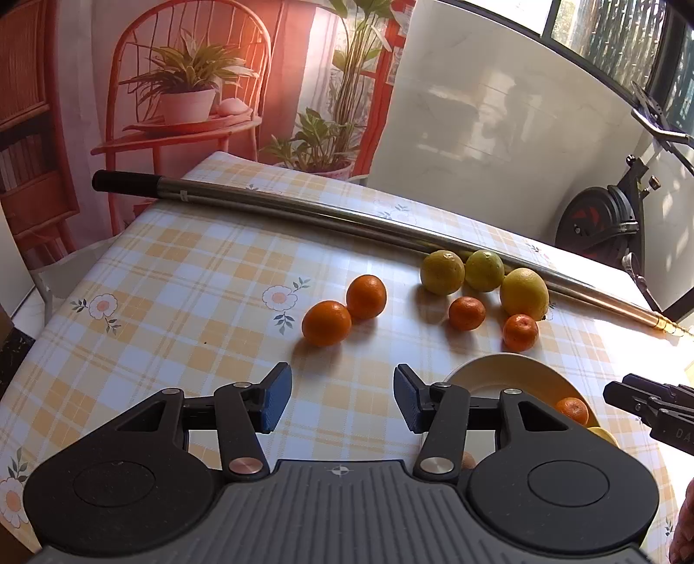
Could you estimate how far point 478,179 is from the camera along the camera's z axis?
135.3 cm

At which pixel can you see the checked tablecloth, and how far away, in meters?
(195, 278), 0.282 meters

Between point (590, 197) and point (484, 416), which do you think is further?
point (590, 197)

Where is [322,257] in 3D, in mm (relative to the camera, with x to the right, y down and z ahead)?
(-19, -37, 338)

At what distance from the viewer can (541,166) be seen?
1238mm

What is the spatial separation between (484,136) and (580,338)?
1.196 metres

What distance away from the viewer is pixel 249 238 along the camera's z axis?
337 millimetres

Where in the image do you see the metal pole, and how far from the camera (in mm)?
(347, 219), 363 mm

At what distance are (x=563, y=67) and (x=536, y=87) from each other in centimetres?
18.3

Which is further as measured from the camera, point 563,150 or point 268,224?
point 563,150

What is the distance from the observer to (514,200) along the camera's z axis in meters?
1.385

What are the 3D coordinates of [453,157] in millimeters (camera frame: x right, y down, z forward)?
(501, -608, 1302)

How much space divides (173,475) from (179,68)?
806 millimetres

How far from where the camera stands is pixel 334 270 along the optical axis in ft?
1.078

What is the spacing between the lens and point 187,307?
0.842 ft

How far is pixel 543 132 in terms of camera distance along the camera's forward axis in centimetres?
112.8

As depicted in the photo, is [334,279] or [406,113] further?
[406,113]

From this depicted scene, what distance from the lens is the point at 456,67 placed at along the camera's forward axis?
1018 mm

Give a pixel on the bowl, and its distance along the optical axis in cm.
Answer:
(516, 373), 25.3 cm

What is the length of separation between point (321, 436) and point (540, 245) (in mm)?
507
